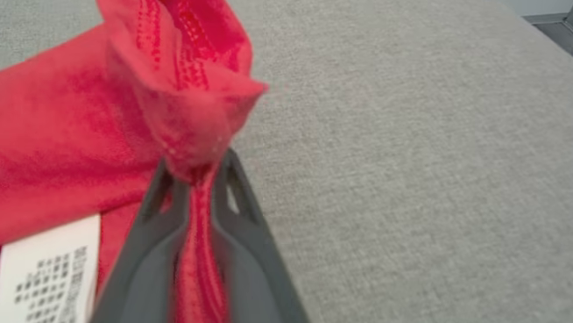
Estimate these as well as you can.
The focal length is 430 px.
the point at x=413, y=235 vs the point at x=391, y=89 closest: The point at x=413, y=235.
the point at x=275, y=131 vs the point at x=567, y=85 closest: The point at x=275, y=131.
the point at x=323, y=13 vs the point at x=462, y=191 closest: The point at x=462, y=191.
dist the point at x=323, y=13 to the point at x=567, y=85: 12.8 centimetres.
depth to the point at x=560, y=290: 16.0 centimetres.
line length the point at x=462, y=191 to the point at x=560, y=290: 4.4 centimetres.
